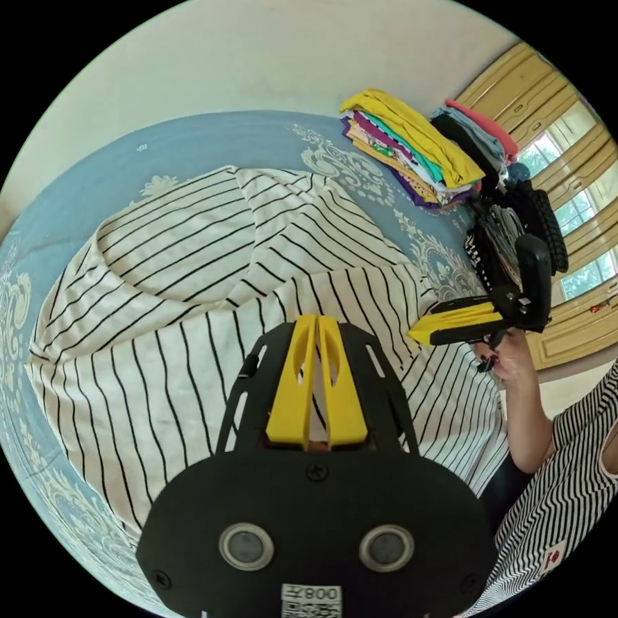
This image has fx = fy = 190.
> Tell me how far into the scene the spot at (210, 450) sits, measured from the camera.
16.6 cm.
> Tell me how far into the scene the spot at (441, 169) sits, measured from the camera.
42.1 cm.
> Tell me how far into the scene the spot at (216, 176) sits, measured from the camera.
32.7 cm.
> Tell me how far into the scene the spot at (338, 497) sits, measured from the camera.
3.7 cm.
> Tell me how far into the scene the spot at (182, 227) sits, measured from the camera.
26.8 cm.
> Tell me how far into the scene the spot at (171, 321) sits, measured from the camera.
21.8 cm.
